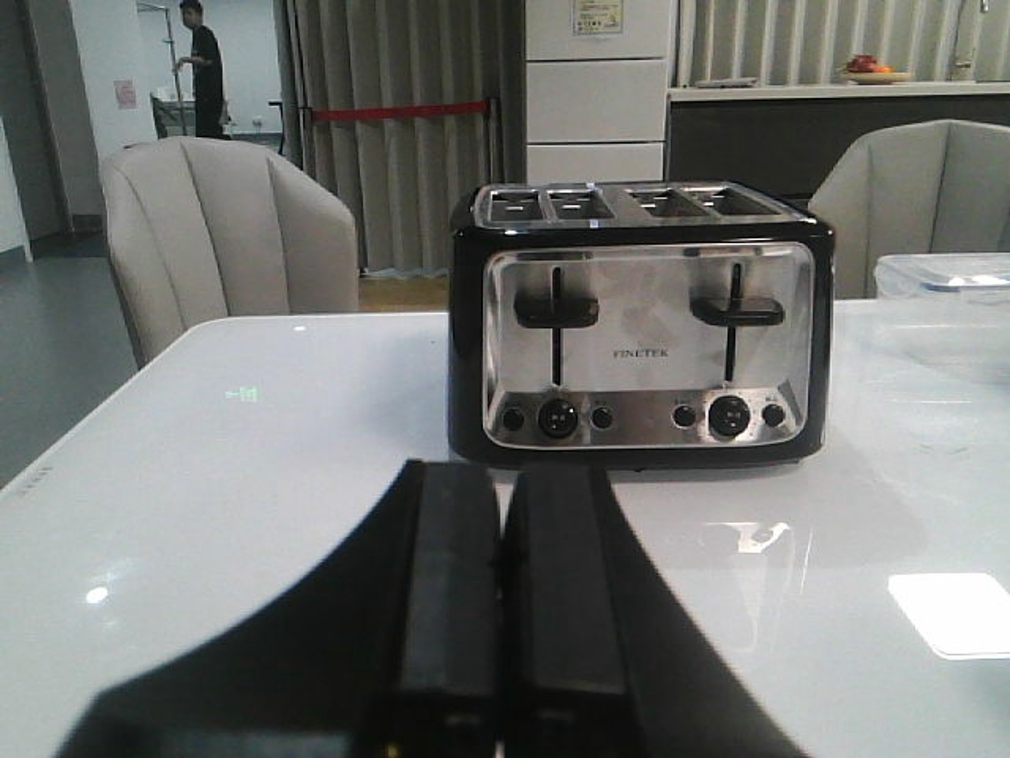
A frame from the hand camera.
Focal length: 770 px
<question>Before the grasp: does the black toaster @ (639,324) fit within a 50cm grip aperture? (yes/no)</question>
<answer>yes</answer>
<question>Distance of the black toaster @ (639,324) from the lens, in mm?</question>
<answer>507mm</answer>
